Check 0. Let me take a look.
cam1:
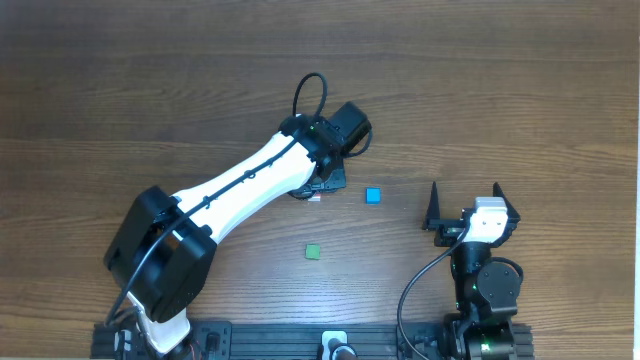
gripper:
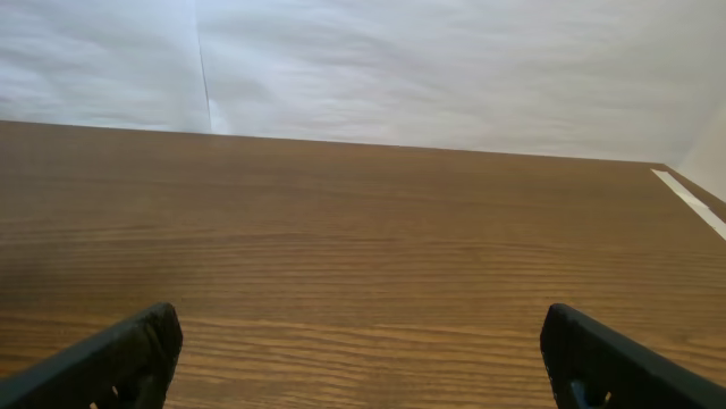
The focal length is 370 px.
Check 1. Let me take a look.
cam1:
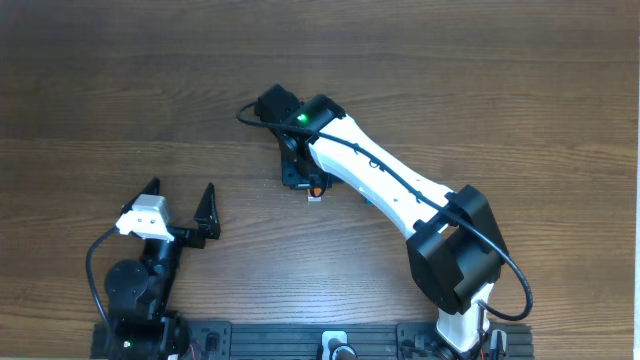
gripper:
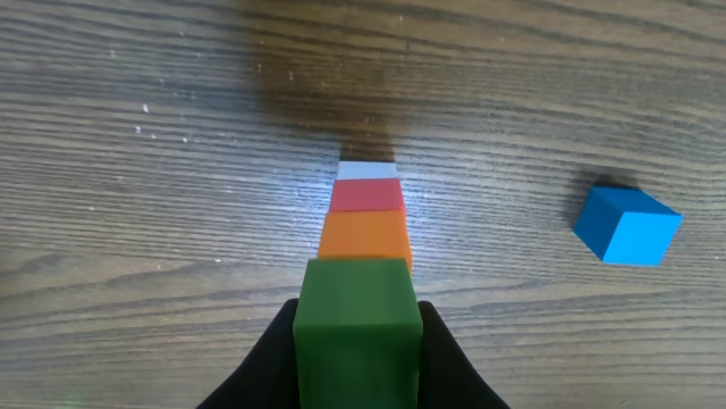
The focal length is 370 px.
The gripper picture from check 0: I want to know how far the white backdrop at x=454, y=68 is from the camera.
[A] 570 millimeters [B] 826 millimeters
A

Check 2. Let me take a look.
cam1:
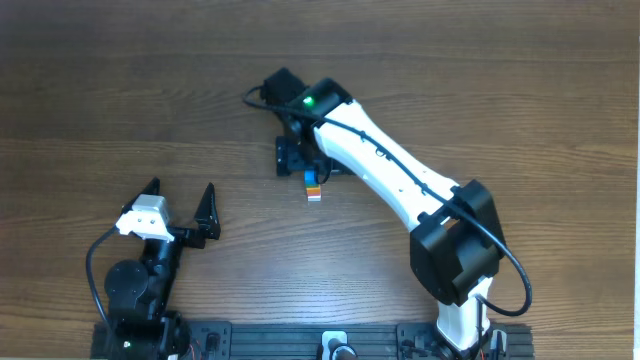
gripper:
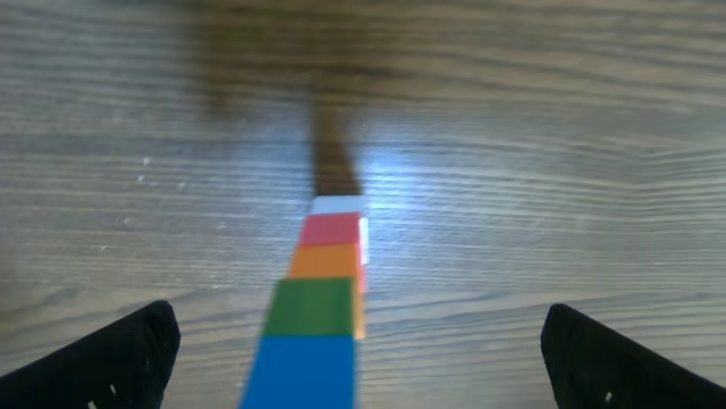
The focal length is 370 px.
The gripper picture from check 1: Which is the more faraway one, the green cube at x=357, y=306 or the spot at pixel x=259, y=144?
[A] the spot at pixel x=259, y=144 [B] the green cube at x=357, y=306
A

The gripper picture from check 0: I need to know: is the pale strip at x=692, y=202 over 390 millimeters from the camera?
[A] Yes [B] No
A

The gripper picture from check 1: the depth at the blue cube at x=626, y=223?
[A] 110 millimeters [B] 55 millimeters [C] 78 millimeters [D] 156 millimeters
D

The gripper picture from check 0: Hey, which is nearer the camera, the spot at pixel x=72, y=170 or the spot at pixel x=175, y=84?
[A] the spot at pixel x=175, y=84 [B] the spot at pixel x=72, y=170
B

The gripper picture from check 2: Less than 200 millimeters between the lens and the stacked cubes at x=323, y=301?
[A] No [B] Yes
B

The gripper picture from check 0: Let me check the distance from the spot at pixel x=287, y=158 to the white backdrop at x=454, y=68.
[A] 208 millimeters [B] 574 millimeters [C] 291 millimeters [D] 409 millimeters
C

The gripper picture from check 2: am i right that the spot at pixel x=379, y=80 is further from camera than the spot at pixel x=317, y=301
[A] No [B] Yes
B

